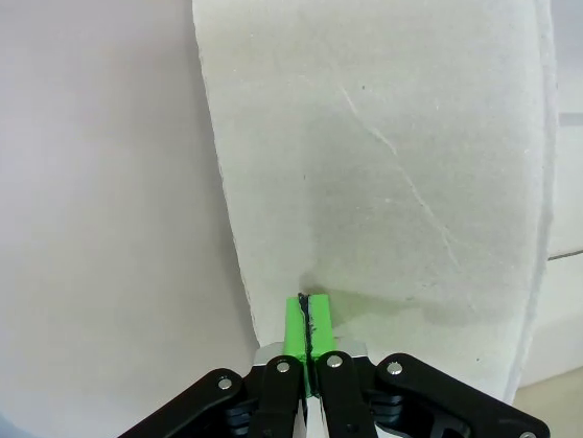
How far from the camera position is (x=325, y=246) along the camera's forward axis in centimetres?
15.0

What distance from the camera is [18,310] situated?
24.7 cm

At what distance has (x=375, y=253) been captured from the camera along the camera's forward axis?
0.15 metres

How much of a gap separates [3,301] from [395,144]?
314 mm

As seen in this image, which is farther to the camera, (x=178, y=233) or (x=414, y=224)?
(x=178, y=233)

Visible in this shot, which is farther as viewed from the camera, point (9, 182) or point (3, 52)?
point (9, 182)

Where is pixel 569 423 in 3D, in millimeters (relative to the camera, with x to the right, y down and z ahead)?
(218, 160, 204)

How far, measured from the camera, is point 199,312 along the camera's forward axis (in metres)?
0.23

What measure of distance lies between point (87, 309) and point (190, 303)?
83mm

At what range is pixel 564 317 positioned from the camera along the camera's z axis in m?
0.23

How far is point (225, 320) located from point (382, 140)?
6.23 inches

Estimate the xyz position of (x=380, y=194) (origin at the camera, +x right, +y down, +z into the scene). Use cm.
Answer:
(3.4, -0.9, 14.0)

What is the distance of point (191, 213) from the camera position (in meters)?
0.21

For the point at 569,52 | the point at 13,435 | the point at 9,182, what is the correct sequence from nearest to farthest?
the point at 569,52
the point at 9,182
the point at 13,435

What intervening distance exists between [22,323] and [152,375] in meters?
0.12

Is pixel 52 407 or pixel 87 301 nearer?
pixel 87 301

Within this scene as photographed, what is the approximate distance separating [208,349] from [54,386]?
176mm

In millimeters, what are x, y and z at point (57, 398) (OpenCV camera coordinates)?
(-221, 174, 283)

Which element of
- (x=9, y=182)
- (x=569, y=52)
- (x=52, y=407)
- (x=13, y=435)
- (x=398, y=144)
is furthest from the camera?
(x=13, y=435)

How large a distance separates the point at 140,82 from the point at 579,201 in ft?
0.91

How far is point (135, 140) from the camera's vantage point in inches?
7.70

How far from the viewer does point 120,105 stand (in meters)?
0.19

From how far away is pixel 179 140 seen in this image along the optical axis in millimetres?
195
